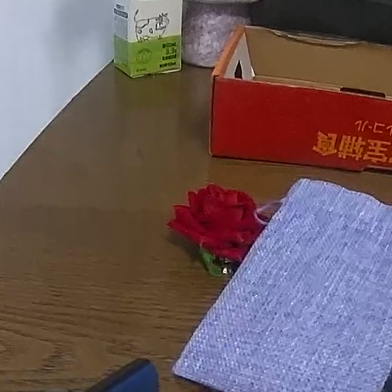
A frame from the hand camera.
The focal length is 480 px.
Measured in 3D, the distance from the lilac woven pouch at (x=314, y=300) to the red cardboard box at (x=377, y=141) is 208 mm.
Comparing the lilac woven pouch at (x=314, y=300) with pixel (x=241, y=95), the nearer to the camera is the lilac woven pouch at (x=314, y=300).
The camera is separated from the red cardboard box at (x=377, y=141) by 370 mm.
